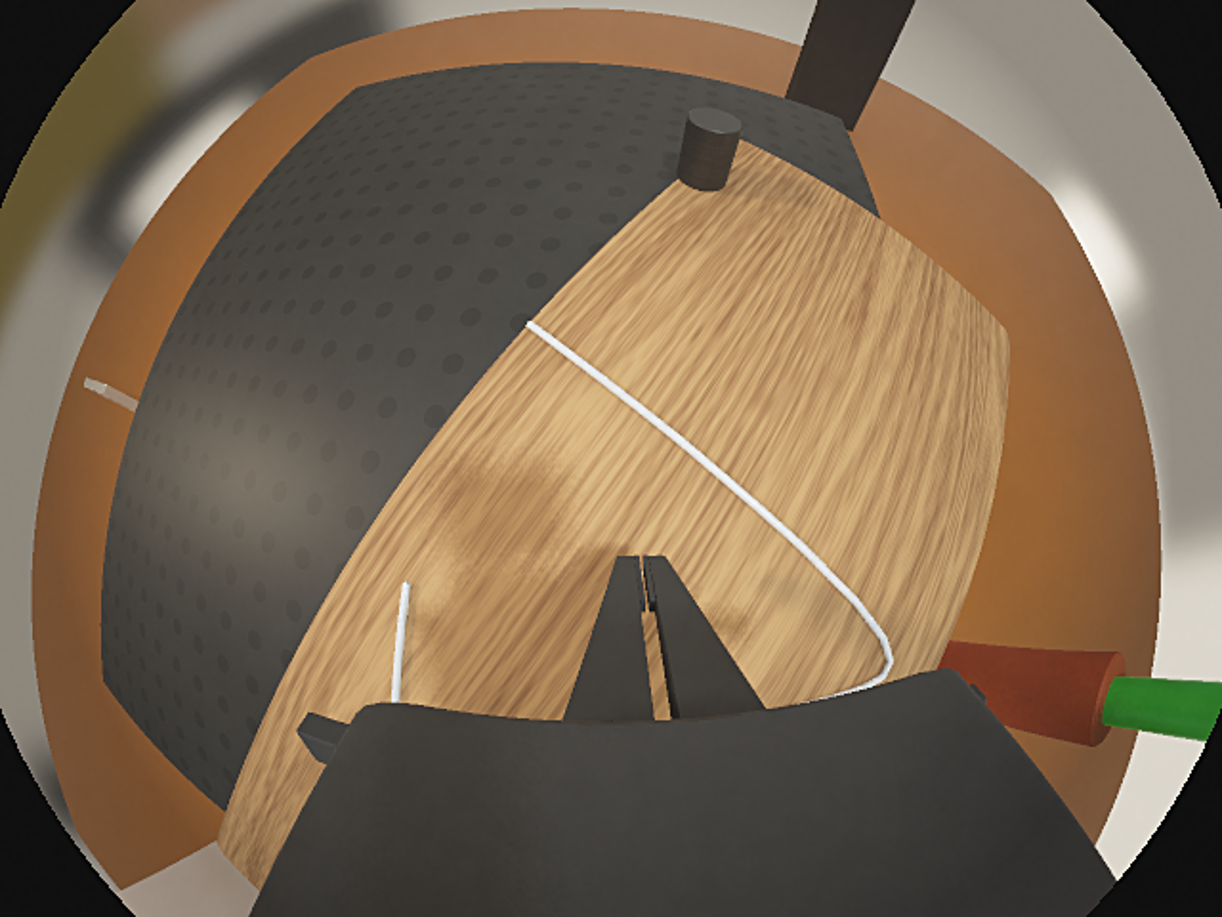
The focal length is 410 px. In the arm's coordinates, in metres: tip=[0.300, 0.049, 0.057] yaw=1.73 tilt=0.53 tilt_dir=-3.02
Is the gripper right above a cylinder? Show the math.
Cylinder: pixel (709, 148)
Spot straight below the gripper: (630, 561)
Gap right in the picture ≈ 0.050 m
Gap up in the picture ≈ 0.222 m
Picture right, in the arm's axes = (cos(yaw), sin(yaw)) = (cos(1.73), sin(1.73)) = (-0.159, 0.987)
Picture up, in the arm's axes = (-sin(yaw), cos(yaw)) = (-0.987, -0.159)
Move = gap right × picture right + gap up × picture up = 0.050 × (-0.159, 0.987) + 0.222 × (-0.987, -0.159) = (-0.227, 0.014) m
Goal = tip + move = (0.300, 0.049) + (-0.227, 0.014) = (0.073, 0.063) m
Length of the move = √((-0.227)² + 0.014²) = 0.227 m
Lined up (within 0.02 m)? 0.227 ≥ 0.02, so no
